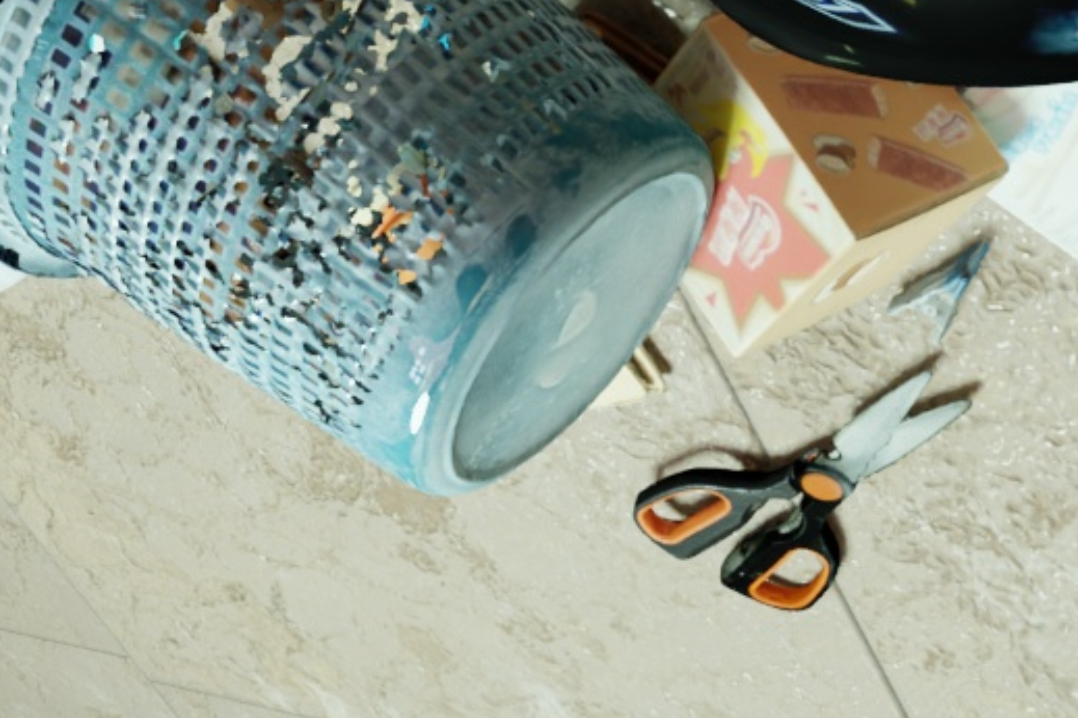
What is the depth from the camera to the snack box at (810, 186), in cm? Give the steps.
Opposite edges: (657, 80), (1005, 170)
True span parallel to the image plane ≈ 12.8 cm
Apparent span = √((1005 − 657)² + (170 − 80)²) = 359 px
Focal length ≈ 1910 px
Depth = focal length × true span ÷ apparent span = 1910 × 12.8 ÷ 359 = 68.1 cm
